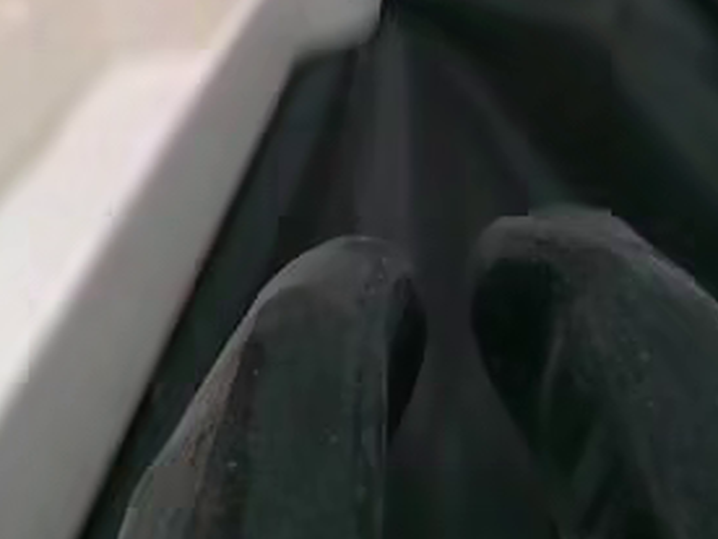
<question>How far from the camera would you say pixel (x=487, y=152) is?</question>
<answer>~22.3 cm.</answer>
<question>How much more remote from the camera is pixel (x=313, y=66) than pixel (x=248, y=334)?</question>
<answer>~18.4 cm.</answer>
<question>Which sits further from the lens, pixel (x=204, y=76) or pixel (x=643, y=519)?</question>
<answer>Pixel (x=204, y=76).</answer>
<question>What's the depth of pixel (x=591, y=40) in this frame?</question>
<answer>~26.1 cm.</answer>
